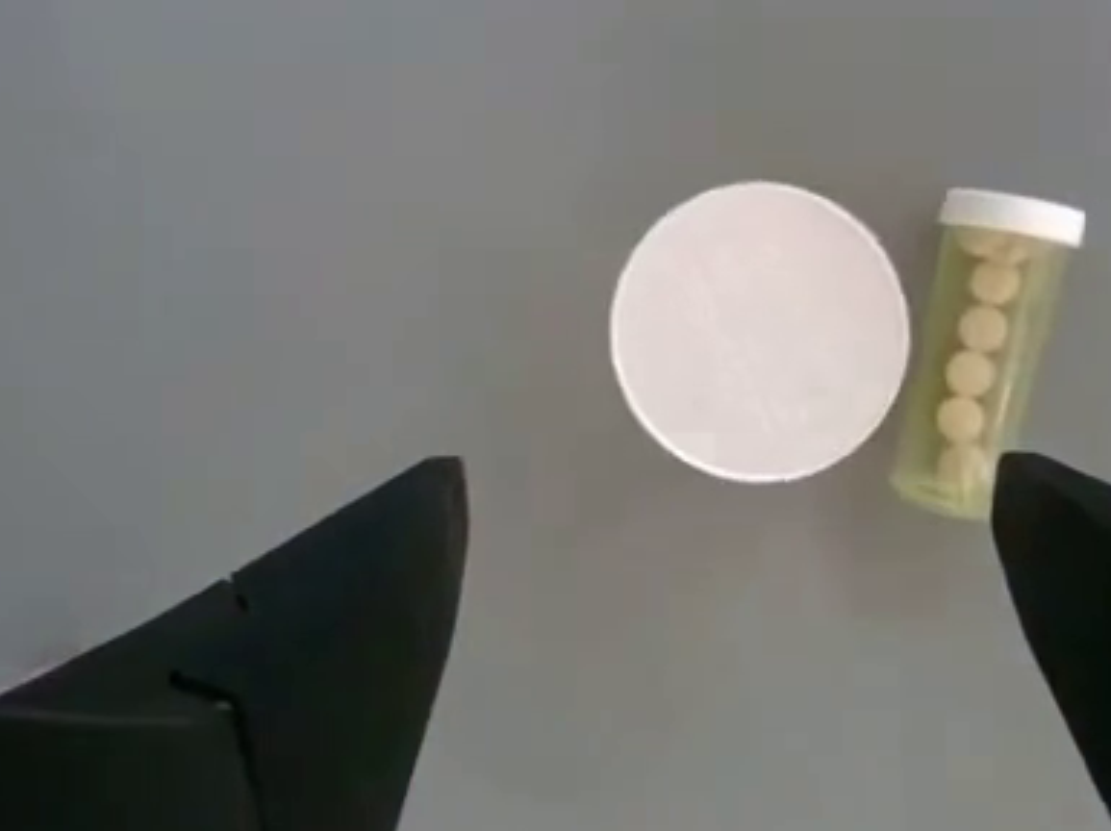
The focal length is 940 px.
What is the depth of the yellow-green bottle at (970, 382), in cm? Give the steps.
True size ~ 6.5 cm
Endpoints: (938, 513), (1017, 197)
Size in the image = sqrt((1017 - 938)**2 + (513 - 197)**2) = 326 px
Distance = focal length * true size / size in the image = 940 * 6.5 / 326 = 18.7 cm
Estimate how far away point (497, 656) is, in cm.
21.5
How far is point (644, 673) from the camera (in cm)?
21.1
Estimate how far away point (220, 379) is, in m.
0.22
